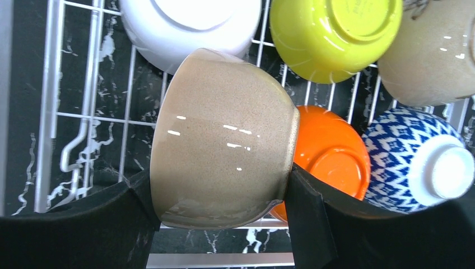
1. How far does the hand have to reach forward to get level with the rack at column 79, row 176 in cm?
Around 4.3 centimeters to go.
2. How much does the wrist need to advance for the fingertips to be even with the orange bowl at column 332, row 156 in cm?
2.5 centimeters ahead.
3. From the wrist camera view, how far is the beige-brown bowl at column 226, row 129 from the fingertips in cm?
It measures 4.8 centimeters.
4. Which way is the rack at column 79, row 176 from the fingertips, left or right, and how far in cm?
About 14.9 centimeters left, I think.
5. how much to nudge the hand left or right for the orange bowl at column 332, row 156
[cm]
Best guess: 8.1 centimeters right.
